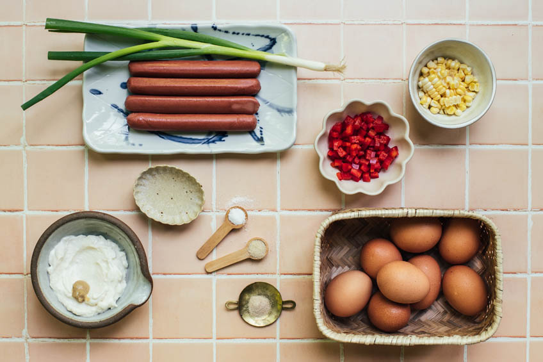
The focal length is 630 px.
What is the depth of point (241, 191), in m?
0.73
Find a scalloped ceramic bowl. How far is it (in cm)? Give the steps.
Location: (395, 140)
Opposite edges: (319, 161), (408, 134)
Span in the image = √((408 - 319)² + (161 - 134)²) = 93 px
True span ≈ 10.2 cm
Depth = focal length × true span / span in the image = 630 × 10.2 / 93 = 69.1 cm
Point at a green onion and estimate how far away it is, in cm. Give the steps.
Location: (162, 44)
Opposite edges: (47, 26), (344, 65)
Span in the image = √((344 - 47)² + (65 - 26)²) = 300 px
True span ≈ 32.6 cm
Depth = focal length × true span / span in the image = 630 × 32.6 / 300 = 68.5 cm
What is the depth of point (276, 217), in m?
0.73
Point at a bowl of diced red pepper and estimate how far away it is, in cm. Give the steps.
Location: (364, 147)
Opposite edges: (319, 167), (408, 126)
Span in the image = √((408 - 319)² + (167 - 126)²) = 98 px
True span ≈ 10.7 cm
Depth = focal length × true span / span in the image = 630 × 10.7 / 98 = 68.8 cm
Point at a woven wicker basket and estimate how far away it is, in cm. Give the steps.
Location: (421, 323)
Opposite edges: (313, 259), (500, 305)
Span in the image = √((500 - 313)² + (305 - 259)²) = 193 px
True span ≈ 21.0 cm
Depth = focal length × true span / span in the image = 630 × 21.0 / 193 = 68.5 cm
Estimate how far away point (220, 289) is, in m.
0.73
